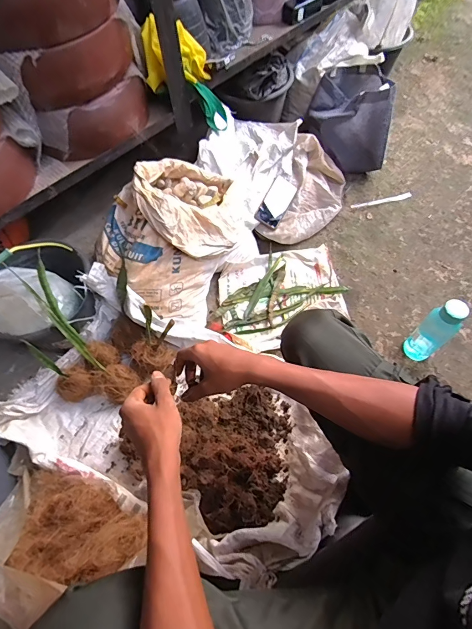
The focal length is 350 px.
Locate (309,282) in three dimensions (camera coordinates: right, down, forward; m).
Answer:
(0.215, -0.094, 1.023)

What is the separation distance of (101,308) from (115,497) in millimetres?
447

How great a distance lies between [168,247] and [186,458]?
481 mm

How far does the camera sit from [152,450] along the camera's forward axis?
1.273 feet

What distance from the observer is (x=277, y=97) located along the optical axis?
1.144 meters

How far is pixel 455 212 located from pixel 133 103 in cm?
99.9

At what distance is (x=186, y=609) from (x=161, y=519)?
73 mm

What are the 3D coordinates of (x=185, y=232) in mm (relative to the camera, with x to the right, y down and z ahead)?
(-119, -193, 824)

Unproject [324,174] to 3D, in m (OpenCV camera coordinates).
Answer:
(0.280, -0.446, 1.110)

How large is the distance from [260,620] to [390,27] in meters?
1.653

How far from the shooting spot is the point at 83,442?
0.844 metres

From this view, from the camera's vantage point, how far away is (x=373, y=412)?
1.328ft

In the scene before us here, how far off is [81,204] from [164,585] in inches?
46.66

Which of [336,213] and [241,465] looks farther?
[336,213]

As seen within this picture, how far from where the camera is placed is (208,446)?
76.3cm

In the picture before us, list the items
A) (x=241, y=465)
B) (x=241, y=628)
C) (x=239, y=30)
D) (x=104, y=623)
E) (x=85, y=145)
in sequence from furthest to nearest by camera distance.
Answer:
1. (x=239, y=30)
2. (x=85, y=145)
3. (x=241, y=465)
4. (x=241, y=628)
5. (x=104, y=623)

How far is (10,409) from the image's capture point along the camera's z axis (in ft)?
2.617

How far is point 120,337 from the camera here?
88.9 cm

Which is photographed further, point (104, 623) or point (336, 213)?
point (336, 213)

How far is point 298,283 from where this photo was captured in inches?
40.50

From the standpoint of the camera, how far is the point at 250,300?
997 millimetres

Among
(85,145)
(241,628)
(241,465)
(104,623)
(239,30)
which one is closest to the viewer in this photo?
(104,623)
